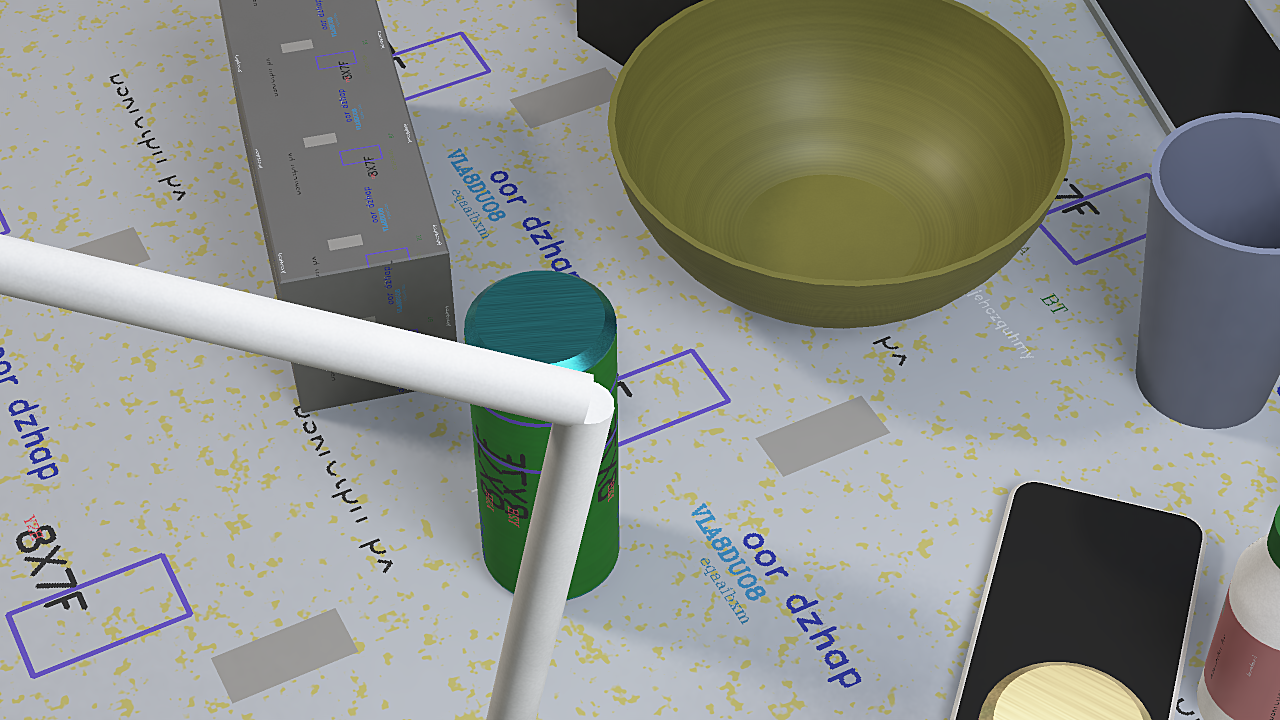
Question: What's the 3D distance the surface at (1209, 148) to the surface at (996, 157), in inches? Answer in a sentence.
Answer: I get 4.7 in.

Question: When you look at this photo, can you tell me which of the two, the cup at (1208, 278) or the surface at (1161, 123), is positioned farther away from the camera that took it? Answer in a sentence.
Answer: It's the surface at (1161, 123).

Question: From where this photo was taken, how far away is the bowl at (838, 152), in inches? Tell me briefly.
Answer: 40.8 in.

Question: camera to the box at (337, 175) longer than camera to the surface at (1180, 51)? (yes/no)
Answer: No

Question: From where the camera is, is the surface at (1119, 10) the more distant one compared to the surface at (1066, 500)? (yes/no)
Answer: Yes

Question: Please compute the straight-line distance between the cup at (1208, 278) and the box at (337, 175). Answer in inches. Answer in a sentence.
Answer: My estimate is 13.5 in.

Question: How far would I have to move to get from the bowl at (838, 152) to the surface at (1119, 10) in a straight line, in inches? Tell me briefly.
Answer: Somewhere around 6.8 in.

